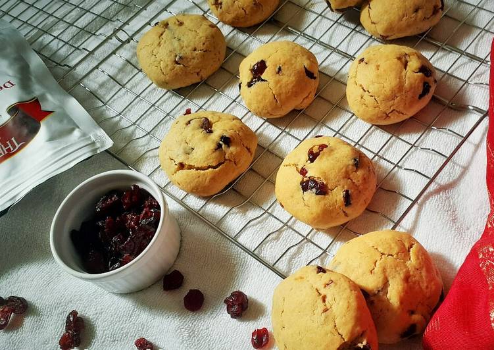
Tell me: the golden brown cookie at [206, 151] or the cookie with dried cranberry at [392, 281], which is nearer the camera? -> the cookie with dried cranberry
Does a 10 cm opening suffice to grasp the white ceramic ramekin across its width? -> yep
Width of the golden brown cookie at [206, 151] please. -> ~6.2 cm
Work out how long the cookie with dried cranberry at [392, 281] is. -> ~5.9 cm
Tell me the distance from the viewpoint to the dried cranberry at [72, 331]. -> ~43.6 cm
